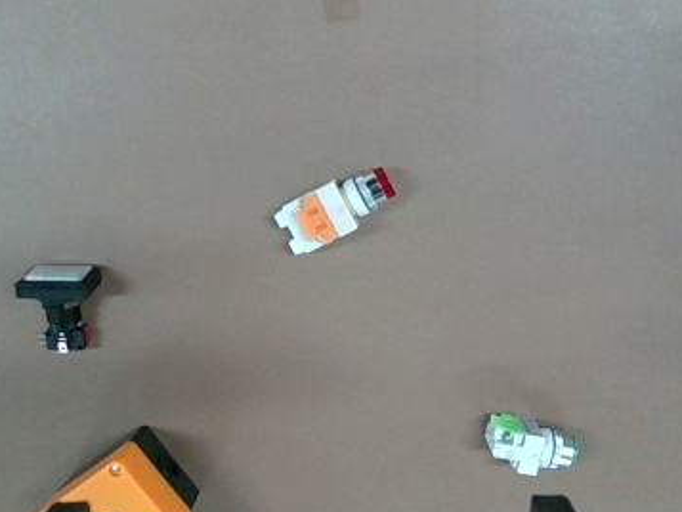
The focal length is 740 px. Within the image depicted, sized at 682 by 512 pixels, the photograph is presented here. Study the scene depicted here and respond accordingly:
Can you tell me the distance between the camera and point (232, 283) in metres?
0.544

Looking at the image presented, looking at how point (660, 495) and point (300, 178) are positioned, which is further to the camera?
point (660, 495)

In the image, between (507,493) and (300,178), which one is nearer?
(300,178)

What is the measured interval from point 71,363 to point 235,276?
143mm

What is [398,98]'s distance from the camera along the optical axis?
513 millimetres

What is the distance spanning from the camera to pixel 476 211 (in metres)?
0.526

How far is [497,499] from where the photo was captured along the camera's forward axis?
0.568 m

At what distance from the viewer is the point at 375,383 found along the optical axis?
55.4 centimetres

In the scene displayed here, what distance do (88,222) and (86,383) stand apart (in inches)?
4.81

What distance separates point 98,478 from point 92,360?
91 millimetres

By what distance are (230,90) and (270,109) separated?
3.1cm

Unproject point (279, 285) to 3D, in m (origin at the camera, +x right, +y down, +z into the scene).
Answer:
(-0.044, 0.021, 0.543)

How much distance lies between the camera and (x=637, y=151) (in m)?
0.513

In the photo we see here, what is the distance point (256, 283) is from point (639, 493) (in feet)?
1.087

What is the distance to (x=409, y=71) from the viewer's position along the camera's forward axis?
50.9cm

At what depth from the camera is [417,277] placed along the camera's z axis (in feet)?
1.761

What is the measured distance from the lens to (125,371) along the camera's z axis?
1.839 ft

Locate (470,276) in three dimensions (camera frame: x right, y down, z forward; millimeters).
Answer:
(94, 14, 535)

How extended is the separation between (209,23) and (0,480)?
1.253 ft

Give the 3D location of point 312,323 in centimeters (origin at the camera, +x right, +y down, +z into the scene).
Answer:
(-2.1, 4.9, 54.7)

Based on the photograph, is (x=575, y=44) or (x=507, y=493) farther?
(x=507, y=493)
